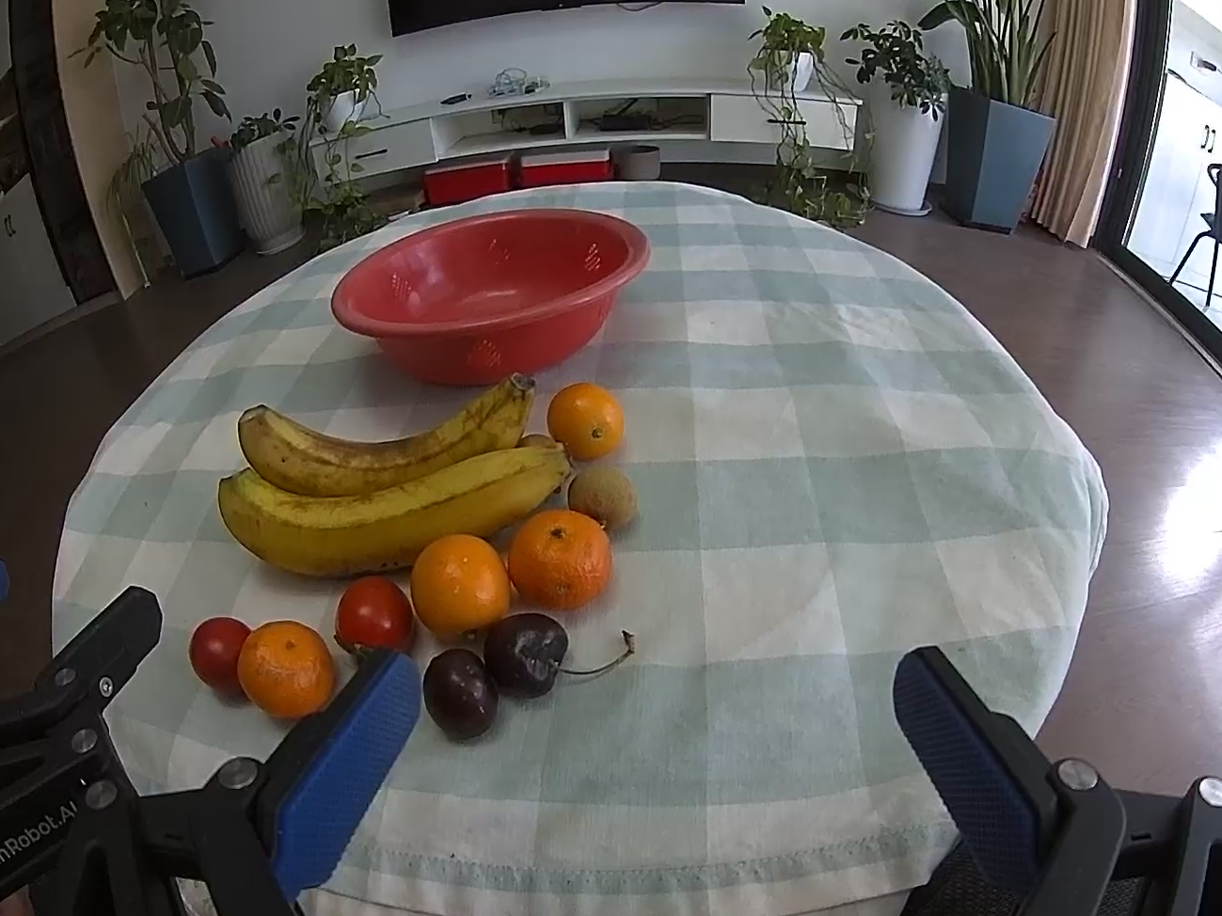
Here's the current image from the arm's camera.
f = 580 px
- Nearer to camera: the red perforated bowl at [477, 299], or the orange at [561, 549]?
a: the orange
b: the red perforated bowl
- a
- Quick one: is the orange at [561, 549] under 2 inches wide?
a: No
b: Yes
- b
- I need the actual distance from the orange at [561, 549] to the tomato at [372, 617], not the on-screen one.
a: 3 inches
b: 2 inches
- a
